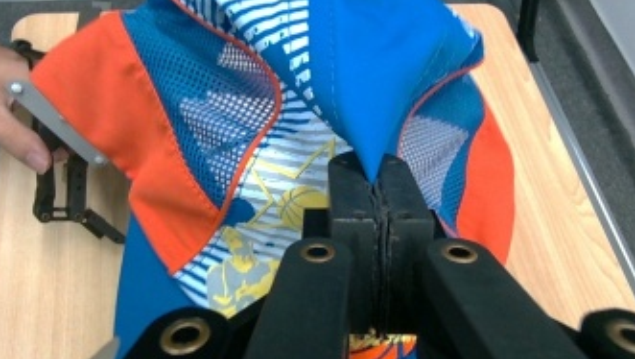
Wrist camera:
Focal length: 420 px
> Which one's nearer, the point at (361,229) or the cap seen at (240,93)?
The point at (361,229).
> Which lies at the greater depth: the point at (79,356) or the point at (87,79)?
The point at (79,356).
> Can you estimate how far the point at (79,356) is from the point at (248,217)?
~0.278 metres.
> Could you estimate how far the point at (47,154) is from the camera?
~0.299 metres.
> What's nearer the camera in this picture, the point at (248,217) or the point at (582,141)?
The point at (248,217).
